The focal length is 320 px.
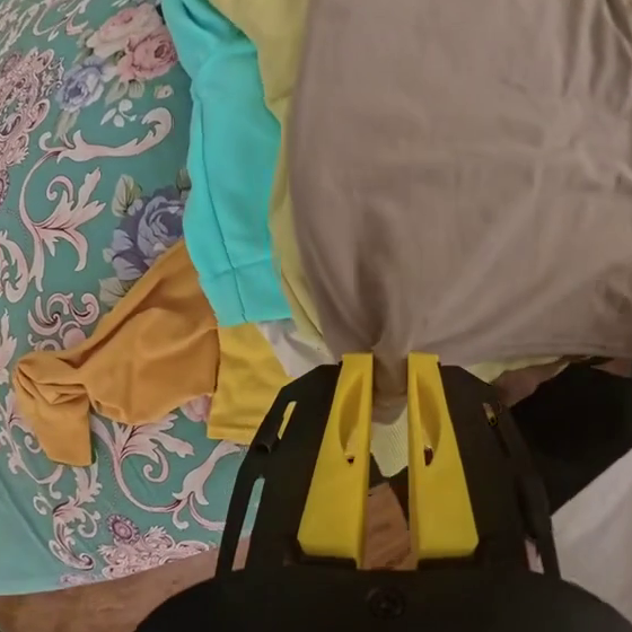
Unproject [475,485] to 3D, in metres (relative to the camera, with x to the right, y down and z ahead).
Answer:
(0.037, 0.041, 0.062)

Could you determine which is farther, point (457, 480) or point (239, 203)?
point (239, 203)

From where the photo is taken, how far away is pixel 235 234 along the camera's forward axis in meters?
0.23

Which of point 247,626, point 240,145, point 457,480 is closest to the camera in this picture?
point 247,626

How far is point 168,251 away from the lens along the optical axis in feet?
0.96

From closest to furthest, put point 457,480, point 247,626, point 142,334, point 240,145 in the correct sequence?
point 247,626 < point 457,480 < point 240,145 < point 142,334

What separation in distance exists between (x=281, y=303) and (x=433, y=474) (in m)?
0.19

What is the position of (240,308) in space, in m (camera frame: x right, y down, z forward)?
(-0.058, -0.006, 0.247)

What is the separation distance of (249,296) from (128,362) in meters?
0.15

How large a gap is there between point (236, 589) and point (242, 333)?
0.24 meters

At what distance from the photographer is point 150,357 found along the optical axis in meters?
0.29

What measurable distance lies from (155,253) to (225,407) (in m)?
0.16

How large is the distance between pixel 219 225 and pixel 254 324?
90 mm

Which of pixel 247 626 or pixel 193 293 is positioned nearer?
pixel 247 626

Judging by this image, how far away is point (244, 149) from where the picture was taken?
0.21 m

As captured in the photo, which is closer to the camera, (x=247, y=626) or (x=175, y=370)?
(x=247, y=626)

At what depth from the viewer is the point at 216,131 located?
0.21 m

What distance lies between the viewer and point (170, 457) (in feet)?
1.00

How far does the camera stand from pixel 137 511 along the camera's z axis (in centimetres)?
30.3

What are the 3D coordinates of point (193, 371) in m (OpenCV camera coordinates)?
(-0.117, 0.049, 0.293)

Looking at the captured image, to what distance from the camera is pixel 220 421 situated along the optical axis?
11.86 inches

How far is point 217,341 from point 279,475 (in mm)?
235

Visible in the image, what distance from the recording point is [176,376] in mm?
292
